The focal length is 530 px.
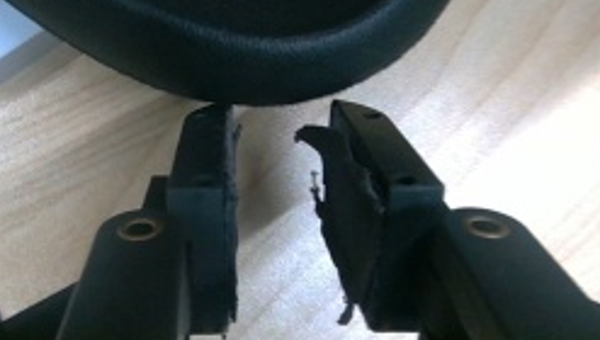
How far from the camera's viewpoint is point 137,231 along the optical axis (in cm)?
7.4

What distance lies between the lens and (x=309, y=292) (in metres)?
0.12

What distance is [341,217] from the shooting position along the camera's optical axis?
3.81 inches

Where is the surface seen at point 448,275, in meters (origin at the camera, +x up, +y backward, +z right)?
(-0.014, -0.075, 0.020)

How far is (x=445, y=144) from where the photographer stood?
0.13 meters

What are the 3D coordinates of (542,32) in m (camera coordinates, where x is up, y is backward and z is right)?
(0.035, -0.141, 0.062)

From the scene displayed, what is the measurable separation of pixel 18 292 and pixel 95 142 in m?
0.04

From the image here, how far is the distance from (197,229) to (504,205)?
0.294 feet

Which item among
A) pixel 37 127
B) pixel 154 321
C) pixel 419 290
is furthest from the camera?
pixel 37 127

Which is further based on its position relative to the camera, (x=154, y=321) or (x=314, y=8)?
(x=314, y=8)

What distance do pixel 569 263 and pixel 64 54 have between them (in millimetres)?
134

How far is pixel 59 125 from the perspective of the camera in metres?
0.11

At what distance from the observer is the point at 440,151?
13.3cm

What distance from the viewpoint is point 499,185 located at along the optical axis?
0.14 m

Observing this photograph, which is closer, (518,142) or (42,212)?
(42,212)

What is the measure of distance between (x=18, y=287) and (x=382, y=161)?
81 mm

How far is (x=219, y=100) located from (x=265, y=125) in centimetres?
3.8

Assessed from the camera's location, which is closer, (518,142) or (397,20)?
(397,20)

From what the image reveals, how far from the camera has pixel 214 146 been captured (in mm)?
82

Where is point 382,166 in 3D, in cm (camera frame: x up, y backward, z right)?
(0.1, -8.2, 1.2)

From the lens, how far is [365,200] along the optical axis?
85 mm

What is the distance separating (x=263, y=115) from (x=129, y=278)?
65mm

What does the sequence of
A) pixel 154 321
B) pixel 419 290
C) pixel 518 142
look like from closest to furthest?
pixel 154 321, pixel 419 290, pixel 518 142
